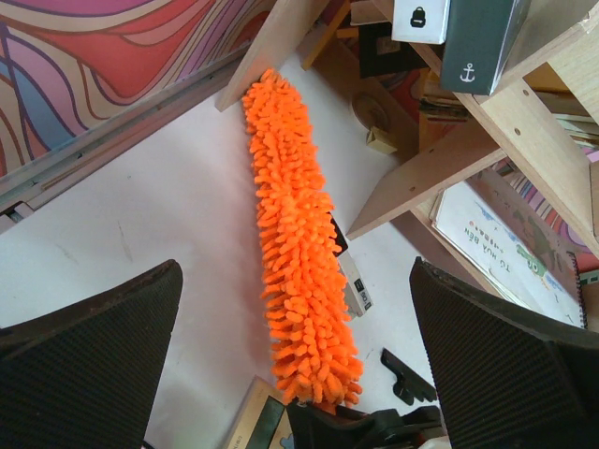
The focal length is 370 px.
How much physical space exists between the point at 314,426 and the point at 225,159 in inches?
12.54

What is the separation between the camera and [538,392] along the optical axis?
2.72 inches

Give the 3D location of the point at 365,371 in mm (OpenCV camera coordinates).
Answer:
(82, 184, 455)

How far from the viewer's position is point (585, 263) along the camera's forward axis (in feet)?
1.95

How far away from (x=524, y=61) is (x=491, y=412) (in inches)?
11.43

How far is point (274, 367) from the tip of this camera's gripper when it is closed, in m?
0.19

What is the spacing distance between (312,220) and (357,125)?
315 millimetres

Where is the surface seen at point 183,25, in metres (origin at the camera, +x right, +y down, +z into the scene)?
(-0.136, -0.233, 0.427)

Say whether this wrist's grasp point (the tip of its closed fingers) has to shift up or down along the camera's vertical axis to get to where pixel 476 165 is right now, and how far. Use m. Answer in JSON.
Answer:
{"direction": "up", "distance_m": 0.077}

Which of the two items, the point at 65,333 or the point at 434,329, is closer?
the point at 65,333

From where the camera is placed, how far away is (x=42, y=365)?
6.9cm

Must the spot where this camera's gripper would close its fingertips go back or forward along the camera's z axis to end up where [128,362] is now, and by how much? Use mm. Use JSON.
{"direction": "back", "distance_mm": 47}

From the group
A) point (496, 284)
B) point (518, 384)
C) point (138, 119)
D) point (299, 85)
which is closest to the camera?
point (518, 384)

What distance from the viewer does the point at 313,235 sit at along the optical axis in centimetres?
37.0

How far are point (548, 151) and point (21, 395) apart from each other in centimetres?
45.4

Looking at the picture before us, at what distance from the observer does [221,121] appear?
1.593 feet

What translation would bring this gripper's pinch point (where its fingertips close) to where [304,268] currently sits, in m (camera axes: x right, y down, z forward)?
(0.007, 0.024, 0.196)

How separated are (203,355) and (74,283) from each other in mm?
136

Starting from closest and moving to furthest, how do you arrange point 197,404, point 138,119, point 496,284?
point 197,404
point 496,284
point 138,119

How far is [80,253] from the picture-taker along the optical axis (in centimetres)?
33.9

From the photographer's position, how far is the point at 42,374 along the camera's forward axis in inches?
2.71

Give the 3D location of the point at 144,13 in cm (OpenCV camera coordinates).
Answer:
(-15.1, -20.5, 35.4)

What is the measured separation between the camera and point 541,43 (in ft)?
0.93

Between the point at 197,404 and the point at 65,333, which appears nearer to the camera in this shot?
the point at 65,333

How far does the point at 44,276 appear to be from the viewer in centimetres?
31.8

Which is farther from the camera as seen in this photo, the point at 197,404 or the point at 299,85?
the point at 299,85

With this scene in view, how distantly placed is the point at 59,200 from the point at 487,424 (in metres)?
0.38
